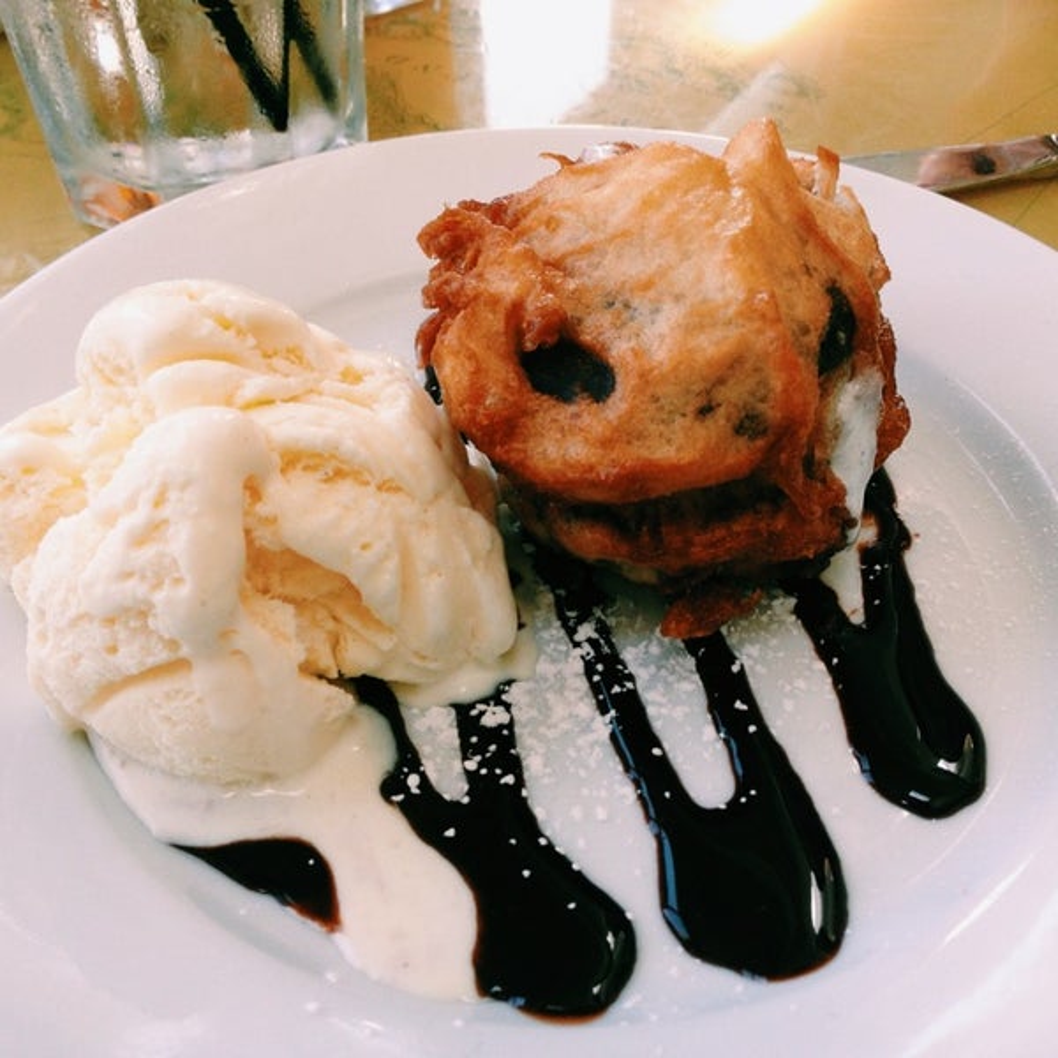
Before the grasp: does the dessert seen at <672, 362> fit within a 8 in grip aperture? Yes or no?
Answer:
Yes
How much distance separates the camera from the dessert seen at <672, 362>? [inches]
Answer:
10.3 in
